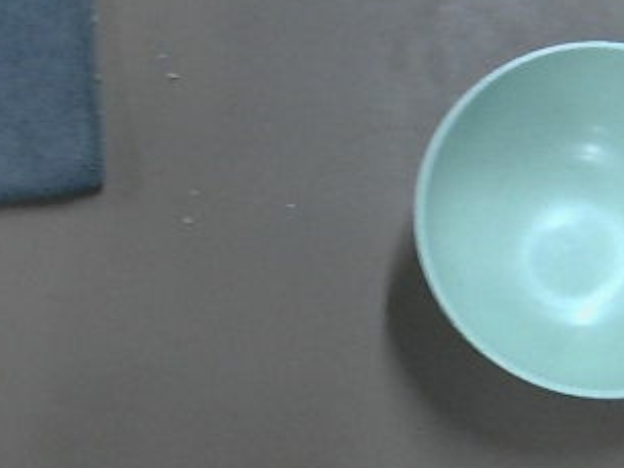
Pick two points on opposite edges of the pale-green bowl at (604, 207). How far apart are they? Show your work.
Actual span ≈ 13.3 cm
Edge pixels: (603, 43), (603, 397)
Apparent span = 397 − 43 = 354 px
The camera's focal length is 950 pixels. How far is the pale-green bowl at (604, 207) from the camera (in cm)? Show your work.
Distance from the camera = focal length × actual span / apparent span = 950 × 13.3 / 354 = 35.7 cm
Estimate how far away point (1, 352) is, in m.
0.423
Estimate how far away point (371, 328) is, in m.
0.406
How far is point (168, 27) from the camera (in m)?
0.431
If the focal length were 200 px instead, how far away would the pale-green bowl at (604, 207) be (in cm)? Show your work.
Distance from the camera = focal length × actual span / apparent span = 200 × 13.3 / 354 = 7.5 cm
